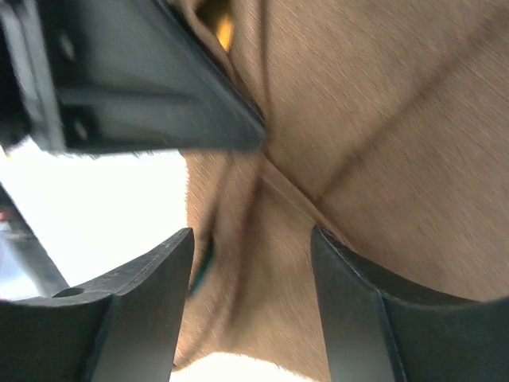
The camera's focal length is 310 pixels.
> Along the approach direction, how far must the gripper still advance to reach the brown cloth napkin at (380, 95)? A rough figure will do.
2cm.
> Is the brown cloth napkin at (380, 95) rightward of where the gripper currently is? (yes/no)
Yes.
